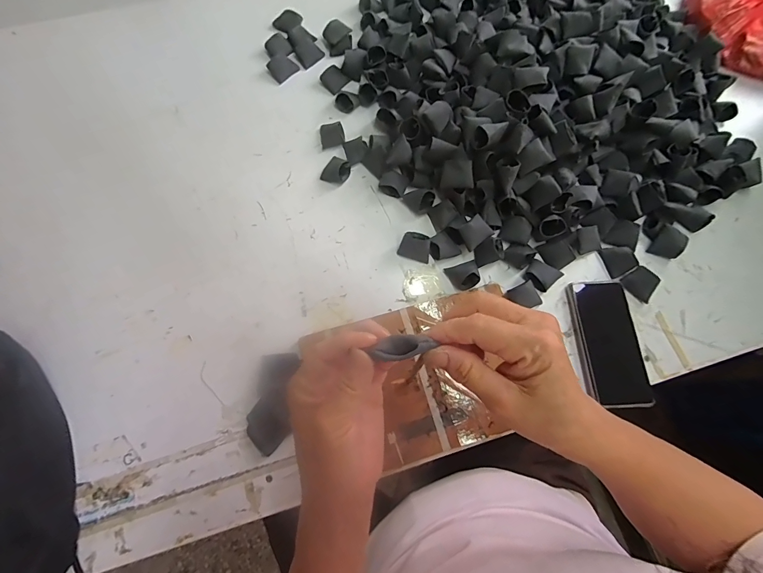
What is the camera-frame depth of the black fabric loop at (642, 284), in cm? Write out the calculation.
Edge pixels: (619, 278), (648, 302)
Actual span across the line of sight ≈ 5.0 cm
Span in pixels = sqrt((648 - 619)^2 + (302 - 278)^2) = 38 px
Focal length ≈ 370 px
Depth = focal length * actual span / span in pixels = 370 * 5.0 / 38 = 48.7 cm
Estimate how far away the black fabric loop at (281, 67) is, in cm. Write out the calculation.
Edge pixels: (272, 77), (294, 61)
Actual span across the line of sight ≈ 4.5 cm
Span in pixels = sqrt((294 - 272)^2 + (77 - 61)^2) = 27 px
Depth = focal length * actual span / span in pixels = 370 * 4.5 / 27 = 61.7 cm
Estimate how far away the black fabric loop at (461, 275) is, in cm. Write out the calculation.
Edge pixels: (446, 276), (477, 266)
Actual span across the line of sight ≈ 4.4 cm
Span in pixels = sqrt((477 - 446)^2 + (276 - 266)^2) = 33 px
Depth = focal length * actual span / span in pixels = 370 * 4.4 / 33 = 49.3 cm
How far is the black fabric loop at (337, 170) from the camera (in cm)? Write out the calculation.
Edge pixels: (324, 167), (349, 175)
Actual span across the line of sight ≈ 4.0 cm
Span in pixels = sqrt((349 - 324)^2 + (175 - 167)^2) = 26 px
Depth = focal length * actual span / span in pixels = 370 * 4.0 / 26 = 56.9 cm
